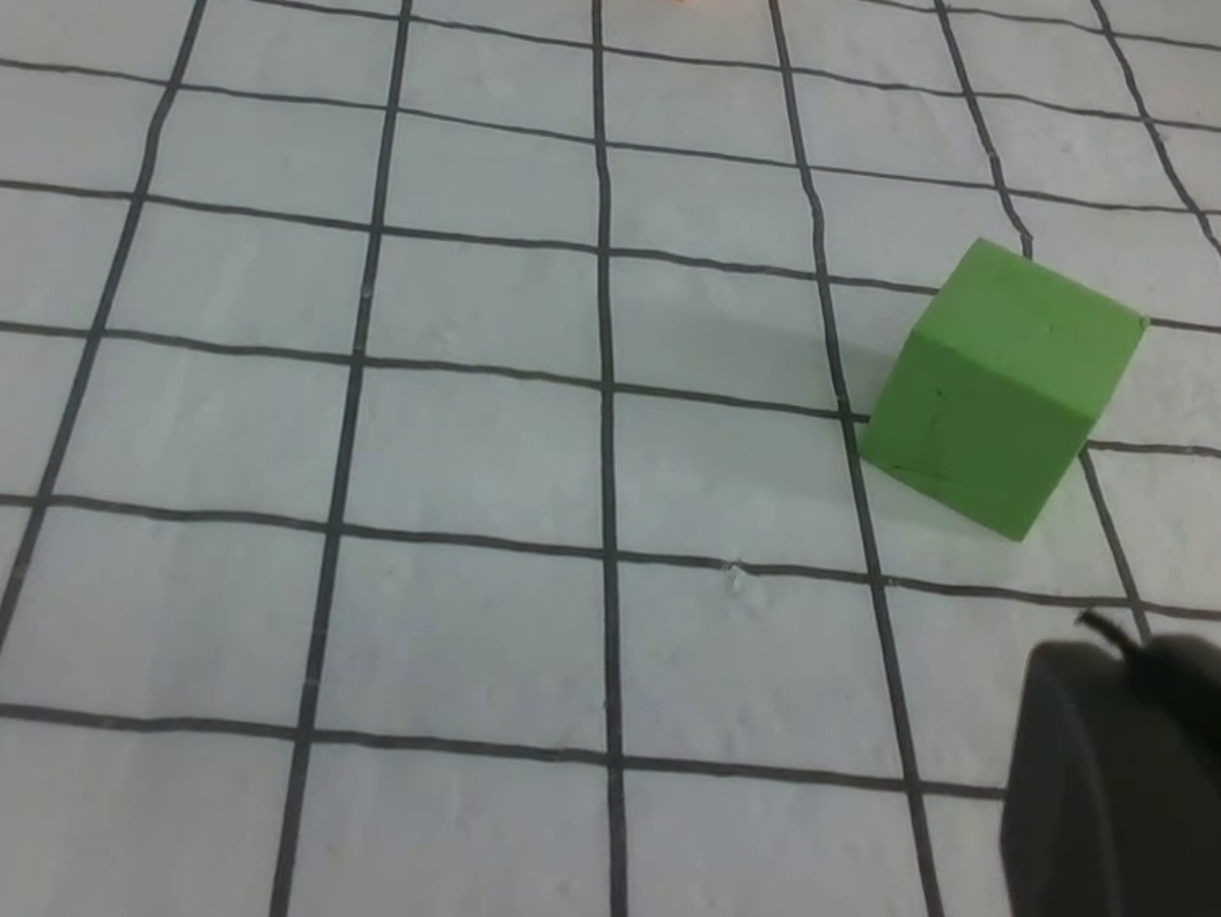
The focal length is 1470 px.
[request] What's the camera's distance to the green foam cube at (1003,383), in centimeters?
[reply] It's 25.6 centimeters away.
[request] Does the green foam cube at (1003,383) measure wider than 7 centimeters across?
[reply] nope
